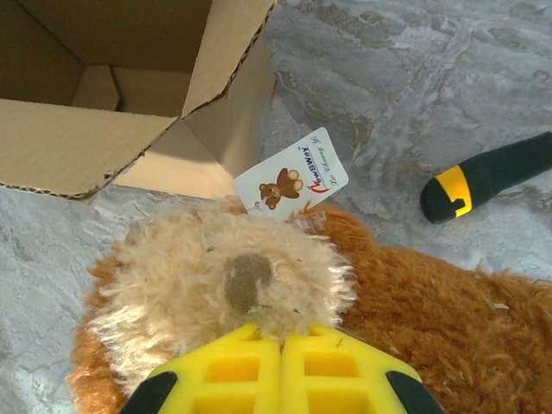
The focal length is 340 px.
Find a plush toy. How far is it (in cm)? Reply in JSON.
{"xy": [200, 271], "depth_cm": 9.2}
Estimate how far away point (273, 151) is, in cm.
33.2
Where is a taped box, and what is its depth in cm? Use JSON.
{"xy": [141, 94], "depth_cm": 36.8}
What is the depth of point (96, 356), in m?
0.090
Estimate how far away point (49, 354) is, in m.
0.303
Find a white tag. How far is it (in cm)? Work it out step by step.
Location: (305, 172)
Endpoints: (277, 153), (305, 203)
Span in pixels = √((305 - 277)² + (203 - 153)²) = 57 px
Physical span ≈ 2.7 cm
Depth = focal length × physical span / span in pixels = 340 × 2.7 / 57 = 16.1 cm
